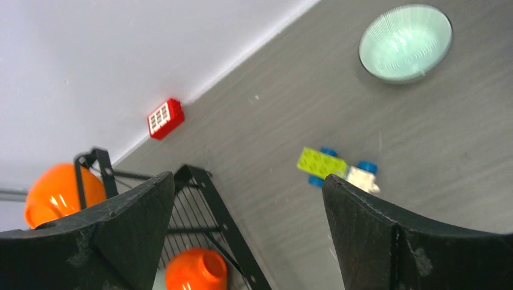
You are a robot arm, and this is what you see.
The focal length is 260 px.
- Assess: does a 0.6 m forward motion of the gripper take the fingertips past the lime green bowl at (405,43)?
- Yes.
- As seen in the frame, should the lime green bowl at (405,43) be carried up or down to reach the orange bowl at (196,271)?
- Down.
- Direction check: does moving the orange bowl at (196,271) to the lime green bowl at (405,43) mean going left or right in the image?
- Right.
